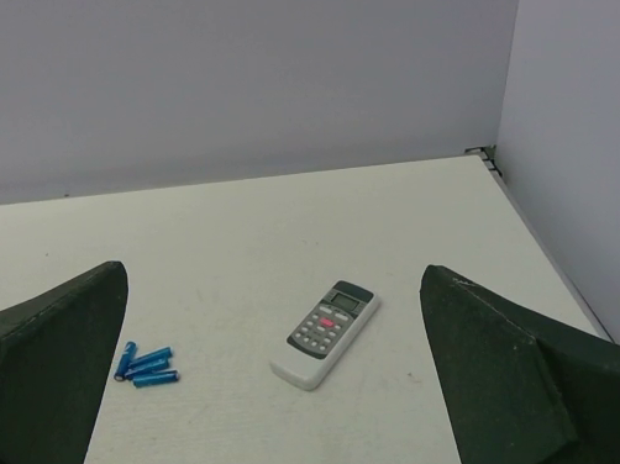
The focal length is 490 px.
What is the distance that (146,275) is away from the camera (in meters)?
0.595

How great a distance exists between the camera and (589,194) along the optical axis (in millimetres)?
528

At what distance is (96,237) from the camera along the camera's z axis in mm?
664

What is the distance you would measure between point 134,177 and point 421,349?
53.9 cm

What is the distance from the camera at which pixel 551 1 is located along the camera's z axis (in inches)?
22.11

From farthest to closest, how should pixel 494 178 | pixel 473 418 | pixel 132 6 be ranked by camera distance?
pixel 494 178
pixel 132 6
pixel 473 418

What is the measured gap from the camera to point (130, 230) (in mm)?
673

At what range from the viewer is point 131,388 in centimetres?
46.8

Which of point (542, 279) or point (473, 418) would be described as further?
point (542, 279)

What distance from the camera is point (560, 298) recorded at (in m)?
0.517

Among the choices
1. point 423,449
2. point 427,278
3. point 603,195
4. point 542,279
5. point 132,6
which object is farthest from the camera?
point 132,6

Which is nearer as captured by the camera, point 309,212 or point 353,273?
point 353,273

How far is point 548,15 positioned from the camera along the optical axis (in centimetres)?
57.1

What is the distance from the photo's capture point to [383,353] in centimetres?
47.9

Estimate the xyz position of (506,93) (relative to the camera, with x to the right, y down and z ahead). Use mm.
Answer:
(285, -202, 713)

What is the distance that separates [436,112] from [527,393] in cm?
69.9

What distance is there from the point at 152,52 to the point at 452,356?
649 millimetres

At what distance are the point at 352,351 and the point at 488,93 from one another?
18.07 inches

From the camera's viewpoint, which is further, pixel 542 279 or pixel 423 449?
pixel 542 279

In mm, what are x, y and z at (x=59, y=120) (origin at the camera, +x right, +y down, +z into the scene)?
(-382, -171, 713)

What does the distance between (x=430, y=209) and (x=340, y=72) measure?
0.760 feet

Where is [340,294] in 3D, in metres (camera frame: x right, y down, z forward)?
(0.032, 0.066, 0.523)

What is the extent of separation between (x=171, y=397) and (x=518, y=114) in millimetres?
578
